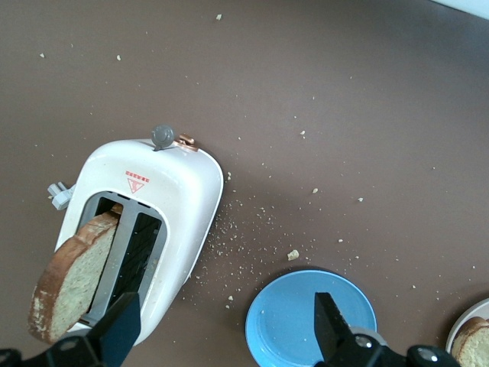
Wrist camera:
- Name the horizontal direction in the image that the slice should be moved to align with the gripper.
A. left
B. right
- B
- Is the blue plate at (x=280, y=339) closer to the camera than the slice? Choose closer if so, farther if not.
A. farther
B. closer
- A
- If the robot picked up the blue plate at (x=280, y=339), which horizontal direction would it need to carry it to reach the slice?
A. left
B. right
- A
